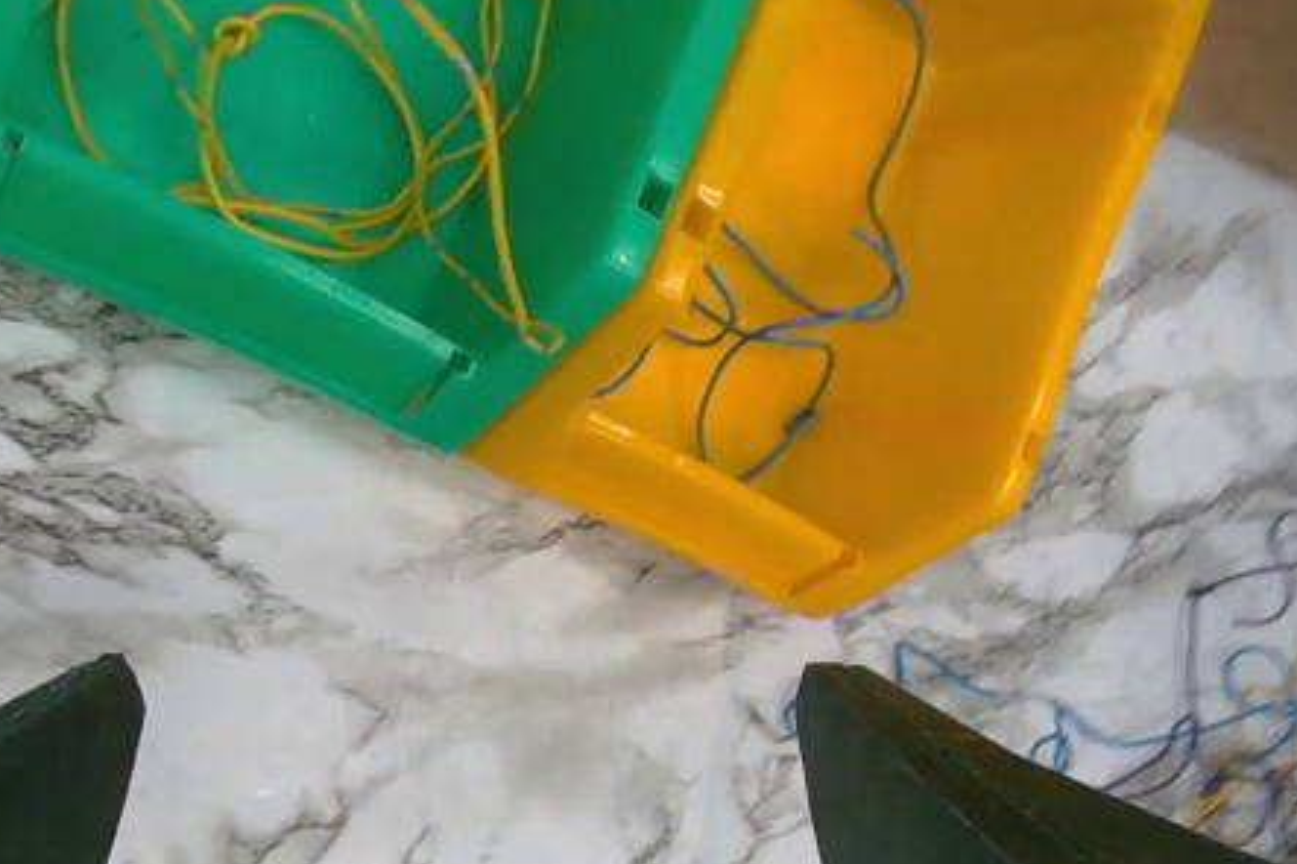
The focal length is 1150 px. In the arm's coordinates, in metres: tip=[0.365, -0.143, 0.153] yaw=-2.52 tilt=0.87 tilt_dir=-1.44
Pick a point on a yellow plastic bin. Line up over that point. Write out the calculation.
Yellow plastic bin: at (1058, 10)
Going straight down, the gripper lands at: (213, 562)
Offset right in the picture ≈ 0.200 m
Offset up in the picture ≈ 0.135 m
Picture right, in the arm's axes = (cos(yaw), sin(yaw)) = (cos(-2.52), sin(-2.52)) = (-0.813, -0.582)
Picture up, in the arm's axes = (-sin(yaw), cos(yaw)) = (0.582, -0.813)
Move = offset right × picture right + offset up × picture up = 0.200 × (-0.813, -0.582) + 0.135 × (0.582, -0.813) = (-0.084, -0.226) m
Target = tip + move = (0.365, -0.143) + (-0.084, -0.226) = (0.281, -0.369) m
Length of the move = √((-0.084)² + (-0.226)²) = 0.241 m
Lined up already (within 0.02 m)? 0.241 ≥ 0.02, so no
